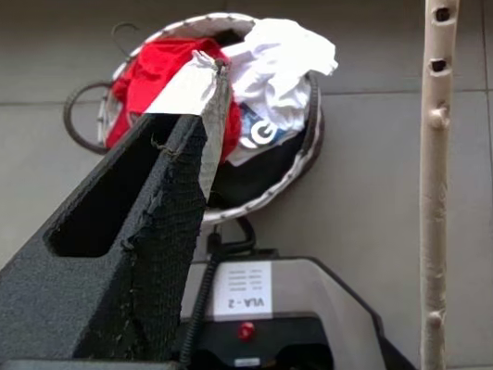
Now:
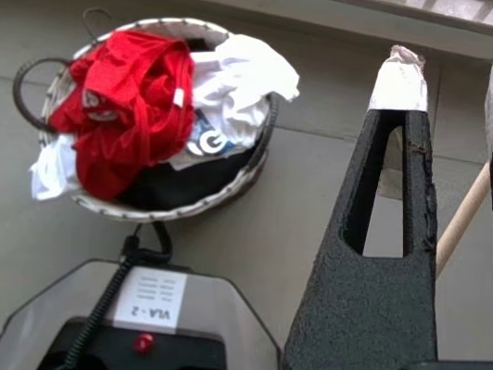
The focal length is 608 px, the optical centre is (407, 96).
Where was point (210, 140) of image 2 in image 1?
[261, 131]
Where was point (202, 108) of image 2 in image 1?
[245, 101]
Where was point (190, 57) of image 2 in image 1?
[222, 53]
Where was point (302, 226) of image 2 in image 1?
[374, 187]
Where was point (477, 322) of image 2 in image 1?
out of view
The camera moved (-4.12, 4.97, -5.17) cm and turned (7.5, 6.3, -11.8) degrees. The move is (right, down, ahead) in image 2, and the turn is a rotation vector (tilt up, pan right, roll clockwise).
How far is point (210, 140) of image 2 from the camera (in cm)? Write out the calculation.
Match in image 1: (261, 131)
Lens distortion: small
Without the rotation = (261, 131) rotated by (-7.5, -6.3, 11.8) degrees = (173, 175)
Shift in x = 173 - 210 = -37 px
Pixels from centre = 173 - 407 = -234 px
Depth = (focal length * move right - pixels from centre * move ahead) / shift = (608 * (-4.12) - (-234) * (-5.17)) / (-37) = (-2504.96 - 1209.78) / (-37) = -3714.74 / (-37) = 100.4 cm
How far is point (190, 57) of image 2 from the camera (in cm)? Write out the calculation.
Match in image 1: (222, 53)
Lens distortion: small
Without the rotation = (222, 53) rotated by (-7.5, -6.3, 11.8) degrees = (153, 87)
Shift in x = 153 - 190 = -37 px
Pixels from centre = 153 - 407 = -254 px
Depth = (focal length * move right - pixels from centre * move ahead) / shift = (608 * (-4.12) - (-254) * (-5.17)) / (-37) = (-2504.96 - 1313.18) / (-37) = -3818.14 / (-37) = 103.2 cm
